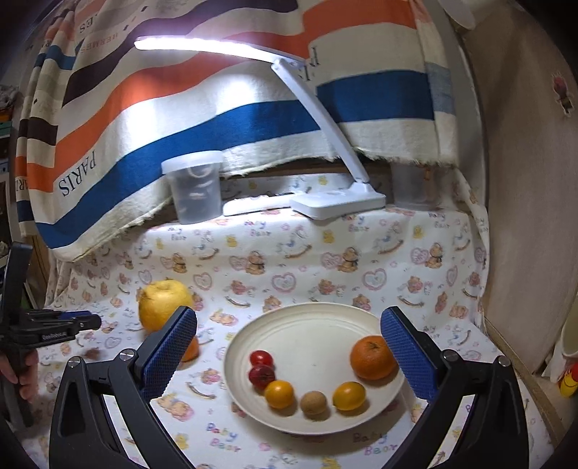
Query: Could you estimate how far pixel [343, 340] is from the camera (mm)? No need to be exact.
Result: 249
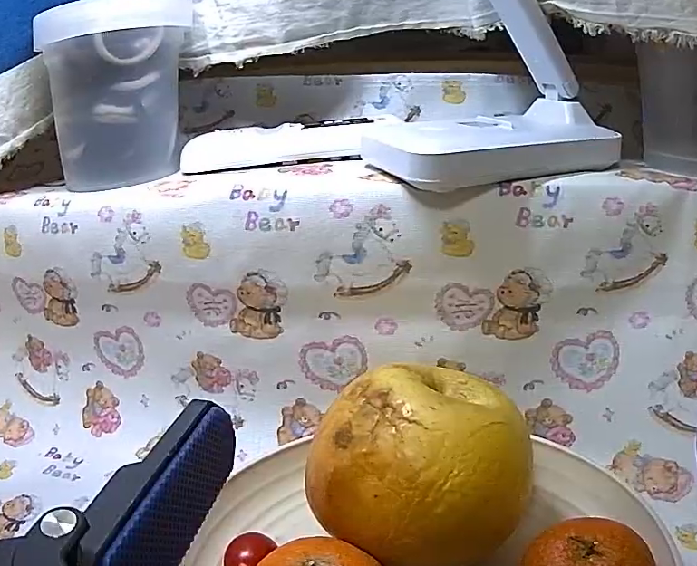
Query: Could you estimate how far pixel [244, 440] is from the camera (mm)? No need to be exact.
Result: 304
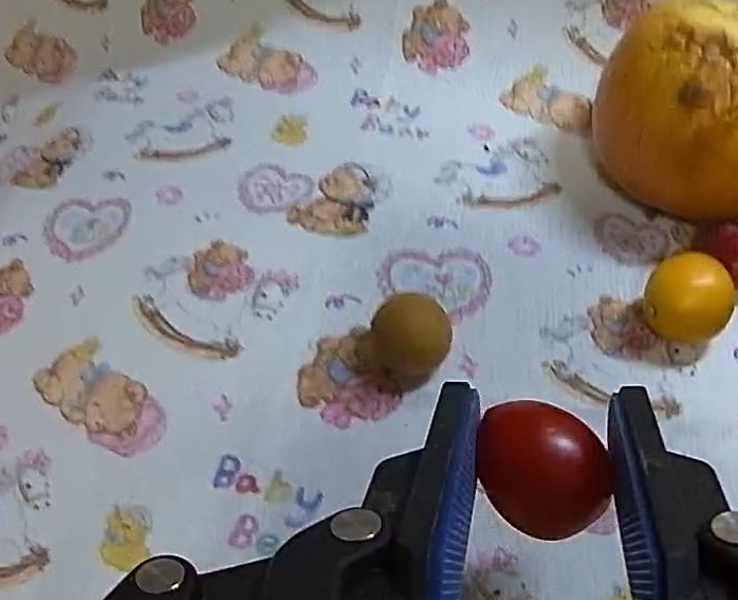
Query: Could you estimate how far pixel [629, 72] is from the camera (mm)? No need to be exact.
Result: 192
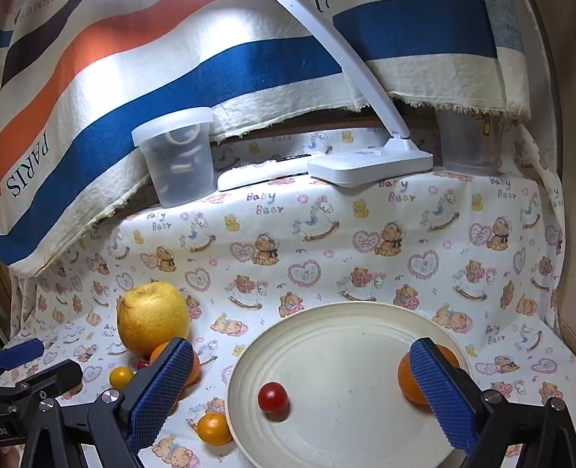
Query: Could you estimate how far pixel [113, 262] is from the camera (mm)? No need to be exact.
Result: 324
